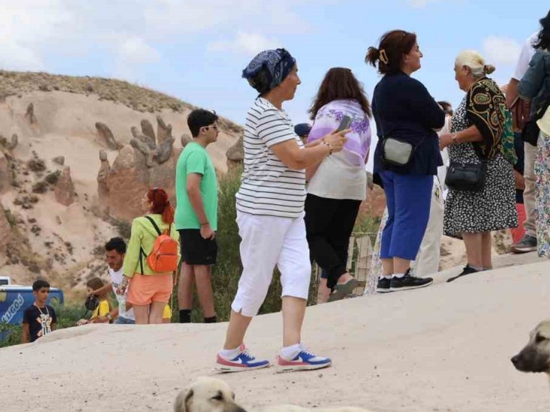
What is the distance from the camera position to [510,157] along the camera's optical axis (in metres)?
10.3

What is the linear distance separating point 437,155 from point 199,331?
8.79 ft

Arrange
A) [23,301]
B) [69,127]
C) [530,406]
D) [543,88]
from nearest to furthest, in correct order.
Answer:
[530,406] < [543,88] < [23,301] < [69,127]

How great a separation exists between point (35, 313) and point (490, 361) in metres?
8.52

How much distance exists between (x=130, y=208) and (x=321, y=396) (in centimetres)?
4061

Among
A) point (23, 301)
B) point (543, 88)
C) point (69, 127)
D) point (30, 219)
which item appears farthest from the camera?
point (69, 127)

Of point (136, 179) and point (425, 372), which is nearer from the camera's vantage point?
point (425, 372)

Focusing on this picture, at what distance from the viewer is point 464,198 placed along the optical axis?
33.5 feet

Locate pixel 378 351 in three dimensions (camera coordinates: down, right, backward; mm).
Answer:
(1088, 771, -8175)

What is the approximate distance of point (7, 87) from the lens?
186ft

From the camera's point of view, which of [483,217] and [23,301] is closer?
[483,217]

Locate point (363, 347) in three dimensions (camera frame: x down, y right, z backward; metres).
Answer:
(1.08, 0.67, -8.35)

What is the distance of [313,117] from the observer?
10220 millimetres

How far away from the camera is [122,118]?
58.9 meters

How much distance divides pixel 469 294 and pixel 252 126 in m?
2.60

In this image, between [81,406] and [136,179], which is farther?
[136,179]

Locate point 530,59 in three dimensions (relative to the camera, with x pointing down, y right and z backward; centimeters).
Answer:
(-135, 234, -998)

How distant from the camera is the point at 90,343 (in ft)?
33.8

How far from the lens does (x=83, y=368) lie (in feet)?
29.4

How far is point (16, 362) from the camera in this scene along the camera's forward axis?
964cm

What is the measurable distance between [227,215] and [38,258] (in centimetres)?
2395

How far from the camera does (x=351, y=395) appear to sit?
7.05 meters

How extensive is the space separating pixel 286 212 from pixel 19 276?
1433 inches
